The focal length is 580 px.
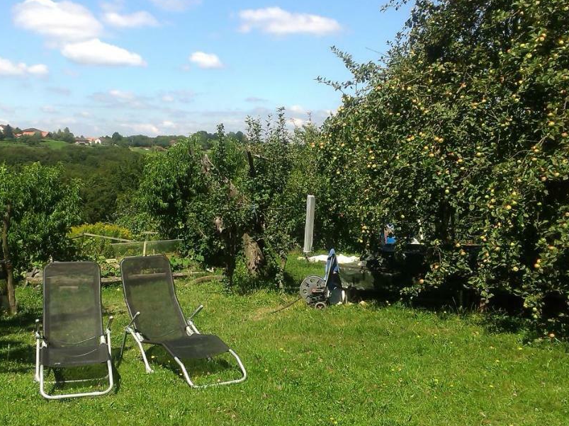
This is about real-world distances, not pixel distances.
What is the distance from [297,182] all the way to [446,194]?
455 cm

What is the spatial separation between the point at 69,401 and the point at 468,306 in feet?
19.9

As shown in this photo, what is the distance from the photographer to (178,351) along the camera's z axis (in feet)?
18.3

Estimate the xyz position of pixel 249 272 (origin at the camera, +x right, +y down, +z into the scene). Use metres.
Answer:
(-0.68, 1.13, 10.92)

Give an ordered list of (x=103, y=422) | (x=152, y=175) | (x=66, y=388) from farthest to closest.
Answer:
1. (x=152, y=175)
2. (x=66, y=388)
3. (x=103, y=422)

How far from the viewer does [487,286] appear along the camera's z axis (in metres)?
6.85

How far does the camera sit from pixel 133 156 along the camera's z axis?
1942 inches

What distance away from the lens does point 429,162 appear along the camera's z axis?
6.90 m

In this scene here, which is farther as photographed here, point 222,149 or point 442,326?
point 222,149

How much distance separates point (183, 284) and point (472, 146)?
24.2 ft

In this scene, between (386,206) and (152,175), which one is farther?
(152,175)

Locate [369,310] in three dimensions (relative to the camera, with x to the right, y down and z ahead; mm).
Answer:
(1249, 1454, 8859)

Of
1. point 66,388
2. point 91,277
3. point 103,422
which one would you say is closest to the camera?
point 103,422

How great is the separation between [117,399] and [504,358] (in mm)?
3997

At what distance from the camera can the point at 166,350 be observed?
6.09 meters

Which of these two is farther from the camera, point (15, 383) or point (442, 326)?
point (442, 326)

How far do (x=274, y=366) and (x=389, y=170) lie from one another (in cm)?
295

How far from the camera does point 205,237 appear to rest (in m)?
10.9

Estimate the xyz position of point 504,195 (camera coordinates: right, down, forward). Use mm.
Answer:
(2146, -176, 5967)

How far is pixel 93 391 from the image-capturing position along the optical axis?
5154 mm

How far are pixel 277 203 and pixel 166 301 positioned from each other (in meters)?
4.01

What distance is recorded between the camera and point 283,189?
35.0 ft

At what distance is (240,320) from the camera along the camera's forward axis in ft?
27.6
